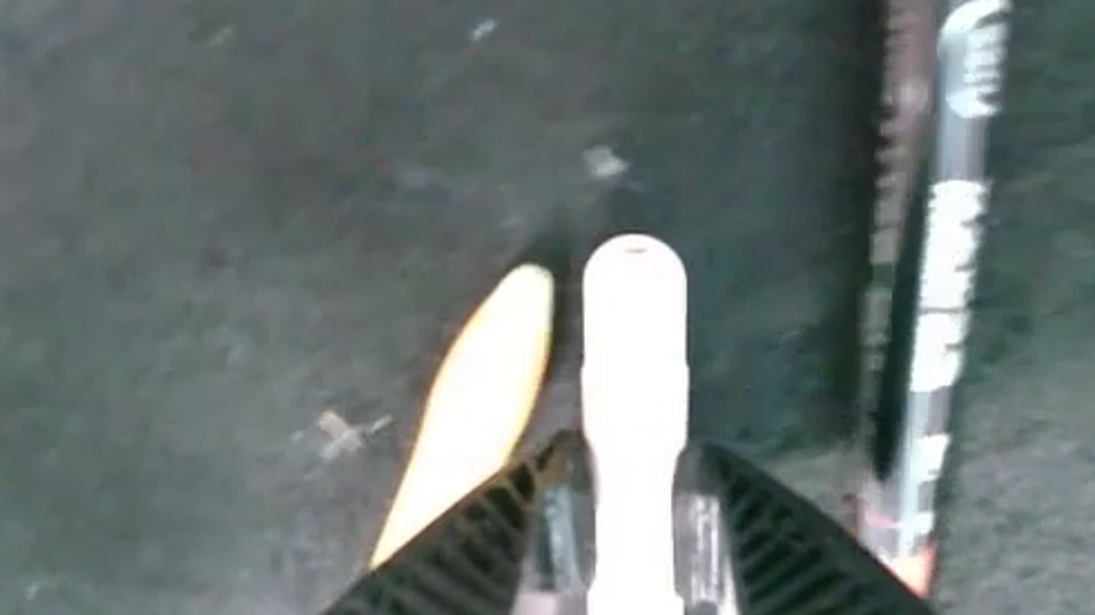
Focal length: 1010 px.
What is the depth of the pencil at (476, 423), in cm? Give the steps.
Real span ≈ 1.3 cm
Edges: (425, 405), (520, 439)
Span in the image = √((520 − 425)² + (439 − 405)²) = 101 px
Depth = focal length × real span ÷ span in the image = 1010 × 1.3 ÷ 101 = 13.0 cm
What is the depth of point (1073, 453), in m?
0.136
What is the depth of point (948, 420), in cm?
13.3
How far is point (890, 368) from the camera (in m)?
0.125
